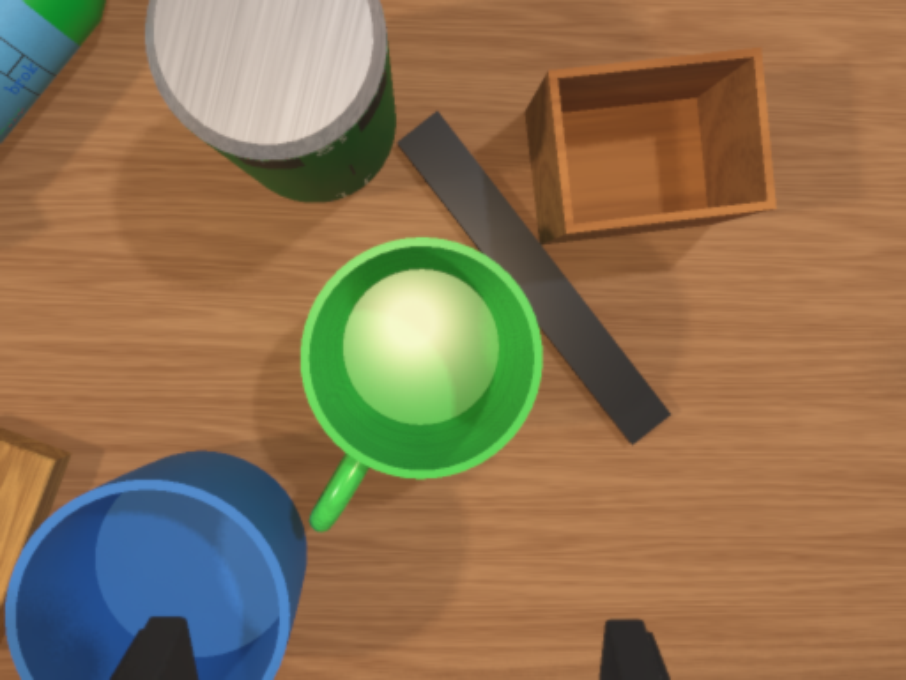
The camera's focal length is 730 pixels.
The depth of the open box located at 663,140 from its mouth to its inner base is 2.2 inches.
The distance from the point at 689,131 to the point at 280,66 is 7.8 inches.
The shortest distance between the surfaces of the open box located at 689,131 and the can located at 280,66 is 2.3 inches.
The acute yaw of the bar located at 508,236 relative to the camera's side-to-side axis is 52 degrees.
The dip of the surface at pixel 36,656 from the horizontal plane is 88 degrees.
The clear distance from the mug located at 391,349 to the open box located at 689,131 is 1.1 inches.
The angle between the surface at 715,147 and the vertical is 0 degrees.
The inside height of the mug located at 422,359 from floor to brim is 2.6 inches.
